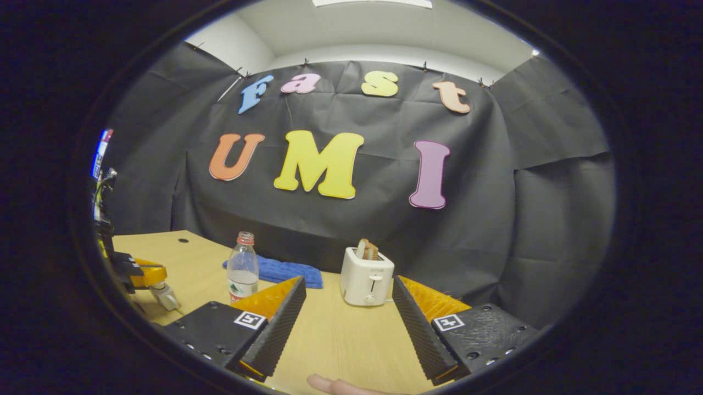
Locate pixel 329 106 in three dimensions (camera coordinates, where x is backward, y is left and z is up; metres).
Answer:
(-0.756, 0.120, 0.539)

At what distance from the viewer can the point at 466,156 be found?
602 mm

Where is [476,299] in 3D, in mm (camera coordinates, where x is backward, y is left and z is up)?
(-470, -508, -458)

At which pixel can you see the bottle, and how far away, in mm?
[243, 267], 242 mm

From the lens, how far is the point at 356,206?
2.236ft

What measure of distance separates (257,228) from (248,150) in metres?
0.459

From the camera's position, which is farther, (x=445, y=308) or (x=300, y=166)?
(x=300, y=166)

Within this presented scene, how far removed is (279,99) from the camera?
800mm

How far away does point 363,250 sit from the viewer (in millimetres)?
547

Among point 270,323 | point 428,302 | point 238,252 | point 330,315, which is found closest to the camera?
point 270,323

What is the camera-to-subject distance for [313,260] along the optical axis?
0.690 metres

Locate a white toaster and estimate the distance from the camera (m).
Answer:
[366, 276], 0.441 m

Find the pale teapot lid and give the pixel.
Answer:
[163, 296]

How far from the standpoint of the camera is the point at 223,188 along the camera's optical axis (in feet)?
2.331

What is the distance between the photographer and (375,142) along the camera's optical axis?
69.9 cm

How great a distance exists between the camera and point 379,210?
2.196 feet

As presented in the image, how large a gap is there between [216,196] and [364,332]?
91.5cm

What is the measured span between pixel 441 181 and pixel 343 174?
39.2 cm

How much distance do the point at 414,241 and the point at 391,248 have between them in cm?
10.0

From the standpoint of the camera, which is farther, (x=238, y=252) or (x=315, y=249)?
(x=315, y=249)
